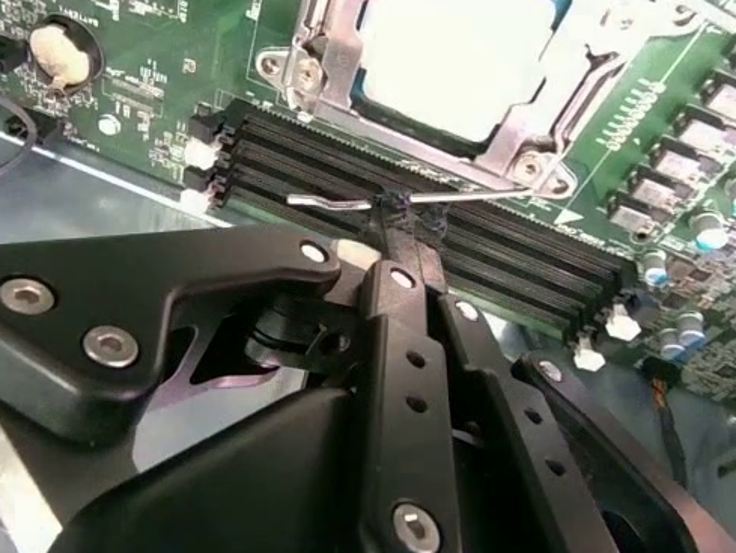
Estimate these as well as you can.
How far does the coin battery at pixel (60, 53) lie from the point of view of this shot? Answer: roughly 184 millimeters
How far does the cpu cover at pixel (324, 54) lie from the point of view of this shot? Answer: roughly 164 millimeters
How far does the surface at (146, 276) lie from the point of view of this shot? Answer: roughly 84 millimeters
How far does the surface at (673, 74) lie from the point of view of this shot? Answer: roughly 154 millimeters
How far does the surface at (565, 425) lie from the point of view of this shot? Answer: roughly 109 millimeters
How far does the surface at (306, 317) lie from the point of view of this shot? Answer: roughly 109 millimeters
